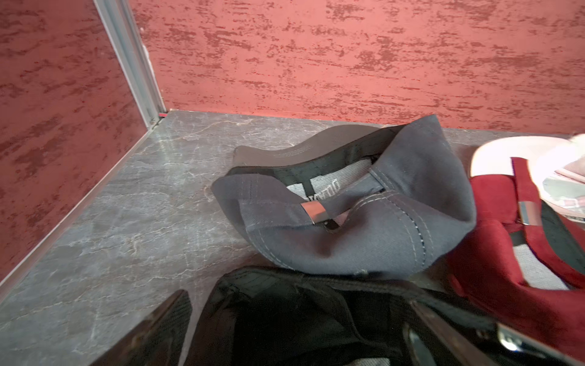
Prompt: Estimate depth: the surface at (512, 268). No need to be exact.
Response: Estimated at 12 centimetres.

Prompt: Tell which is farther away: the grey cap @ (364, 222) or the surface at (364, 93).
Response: The surface at (364, 93), by depth.

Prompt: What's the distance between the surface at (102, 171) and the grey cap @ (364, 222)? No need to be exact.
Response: ~41 centimetres

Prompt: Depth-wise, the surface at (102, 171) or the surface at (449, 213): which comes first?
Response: The surface at (449, 213) is in front.

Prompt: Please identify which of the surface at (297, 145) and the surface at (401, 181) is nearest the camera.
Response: It's the surface at (401, 181).

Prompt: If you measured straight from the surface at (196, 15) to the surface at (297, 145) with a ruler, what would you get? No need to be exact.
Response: They're about 26 centimetres apart.

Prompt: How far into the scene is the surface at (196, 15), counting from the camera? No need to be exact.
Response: Roughly 34 centimetres.

